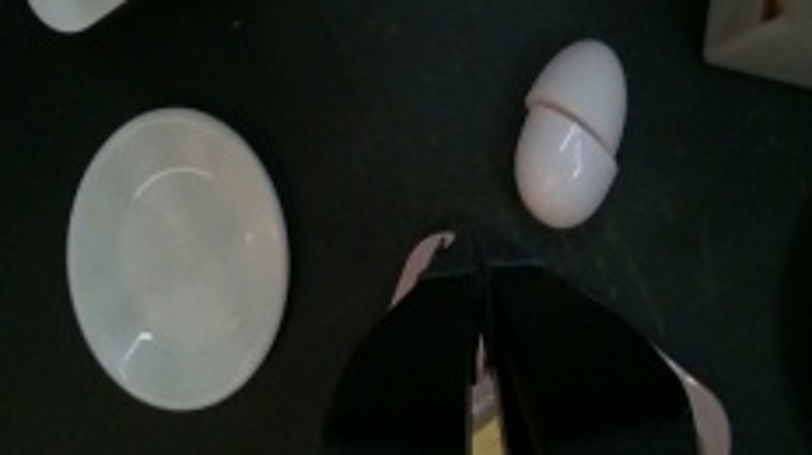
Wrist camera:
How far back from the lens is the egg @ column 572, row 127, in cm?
Approx. 21.5 centimeters
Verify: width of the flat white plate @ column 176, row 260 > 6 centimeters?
Yes
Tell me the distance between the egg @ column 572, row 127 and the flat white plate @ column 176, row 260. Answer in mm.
Approx. 182 millimeters
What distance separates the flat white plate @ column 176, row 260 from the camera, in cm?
Approx. 25.1 centimeters
